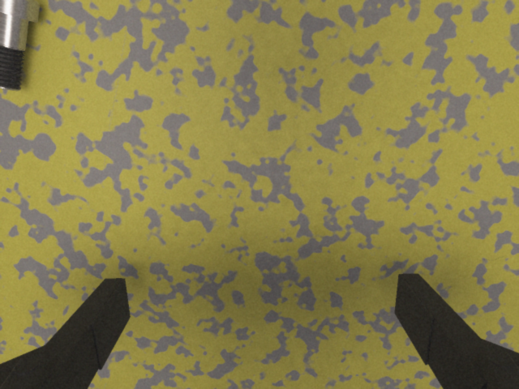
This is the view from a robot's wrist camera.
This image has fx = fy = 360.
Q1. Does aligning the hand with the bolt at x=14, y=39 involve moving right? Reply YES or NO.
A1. NO

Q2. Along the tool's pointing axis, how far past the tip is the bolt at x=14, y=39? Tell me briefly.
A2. That'd be 0.8 cm.

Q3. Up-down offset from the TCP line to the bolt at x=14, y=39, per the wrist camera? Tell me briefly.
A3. Nudge it 8.1 cm up.

